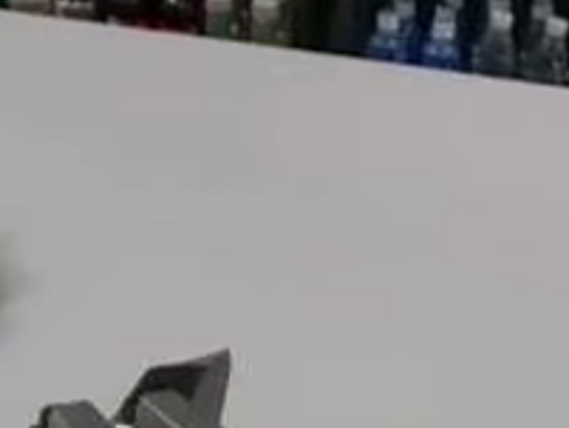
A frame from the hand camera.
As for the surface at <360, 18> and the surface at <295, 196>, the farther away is the surface at <360, 18>.
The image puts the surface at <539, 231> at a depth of 46.9 cm.
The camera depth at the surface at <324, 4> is 127.1 cm.
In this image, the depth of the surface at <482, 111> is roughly 57.4 cm.
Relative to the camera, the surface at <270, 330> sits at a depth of 39.8 cm.
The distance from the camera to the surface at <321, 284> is 42.5 cm.
